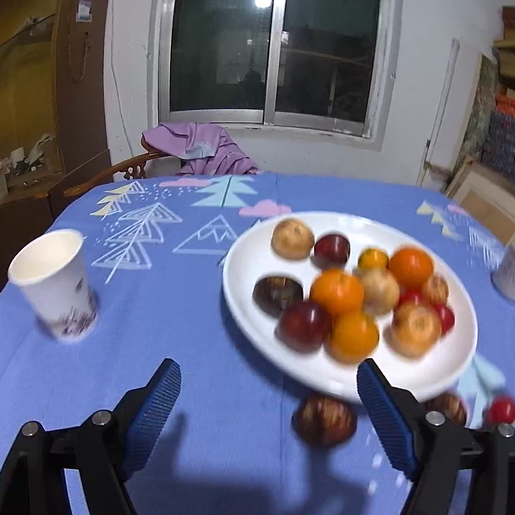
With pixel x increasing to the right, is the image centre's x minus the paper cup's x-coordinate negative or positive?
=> Positive
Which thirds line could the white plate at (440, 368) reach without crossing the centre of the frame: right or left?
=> Right
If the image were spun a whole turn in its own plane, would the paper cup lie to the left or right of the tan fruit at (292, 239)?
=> Left
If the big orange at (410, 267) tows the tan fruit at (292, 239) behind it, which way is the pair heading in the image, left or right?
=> Right
